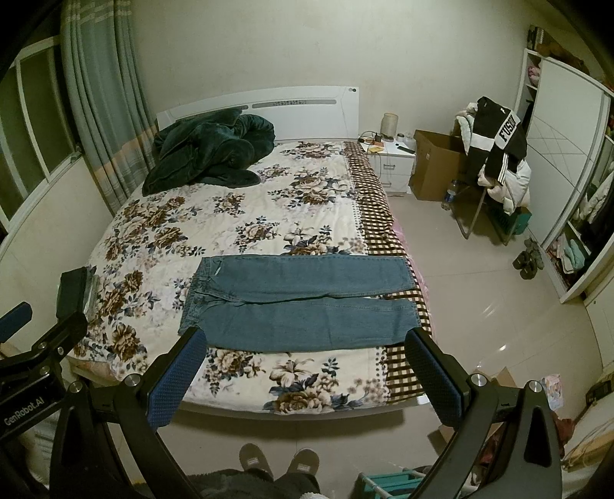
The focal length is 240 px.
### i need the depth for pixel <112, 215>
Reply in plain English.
From where the picture was taken, pixel <112, 215> is about 140.6cm away.

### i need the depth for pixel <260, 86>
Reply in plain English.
From where the picture was taken, pixel <260, 86> is about 154.8cm away.

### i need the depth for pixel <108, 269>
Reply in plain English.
From where the picture was taken, pixel <108, 269> is about 92.4cm away.

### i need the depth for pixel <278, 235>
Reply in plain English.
From where the picture was taken, pixel <278, 235> is about 103.6cm away.

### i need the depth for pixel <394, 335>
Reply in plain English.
From where the picture was taken, pixel <394, 335> is about 72.2cm away.

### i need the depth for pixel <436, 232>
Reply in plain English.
From where the picture was taken, pixel <436, 232> is about 177.3cm away.

